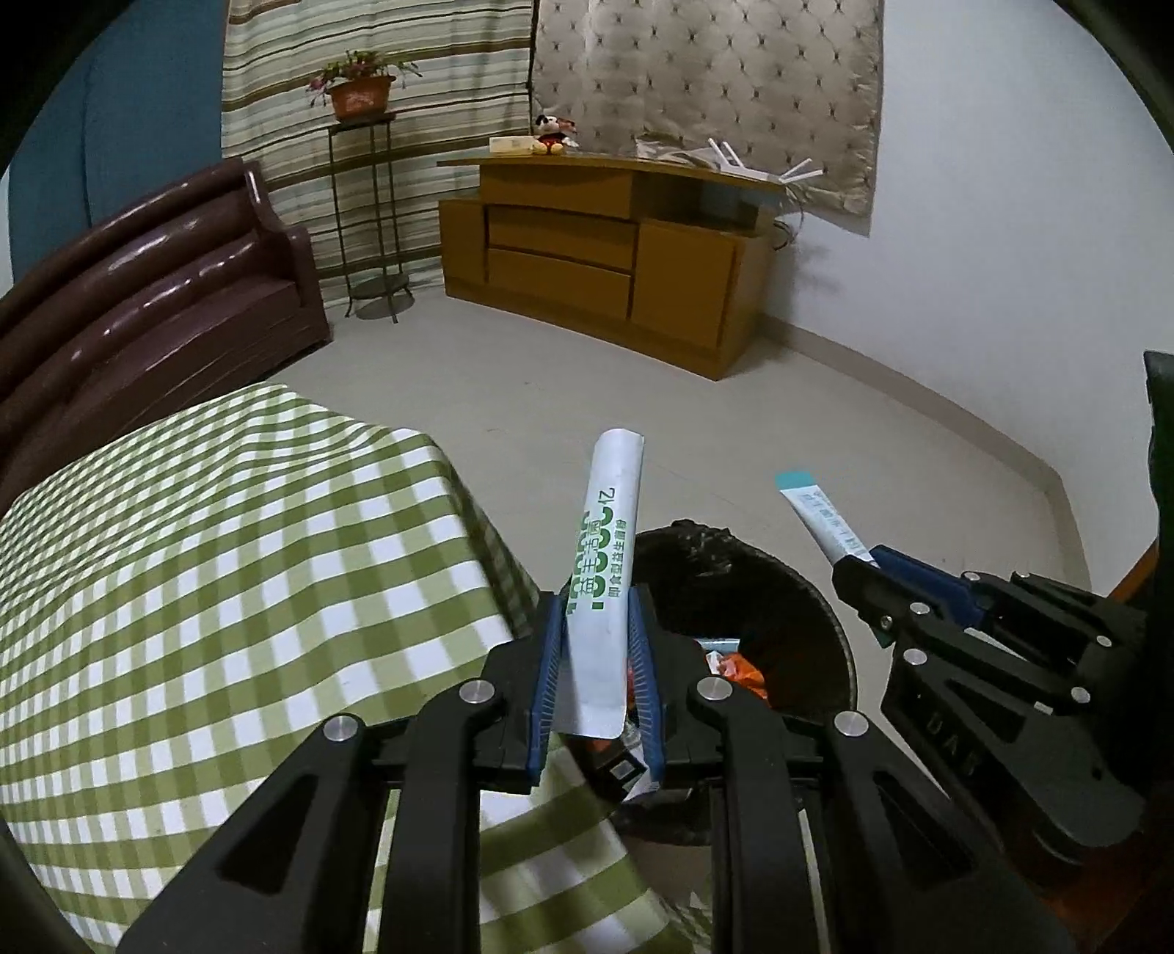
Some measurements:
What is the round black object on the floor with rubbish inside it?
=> It is a trash bin.
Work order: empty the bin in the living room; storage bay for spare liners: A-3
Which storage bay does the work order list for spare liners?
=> A-3
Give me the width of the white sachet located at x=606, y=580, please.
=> Approximately 1.7 centimetres
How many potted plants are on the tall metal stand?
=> One
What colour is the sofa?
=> Dark reddish brown
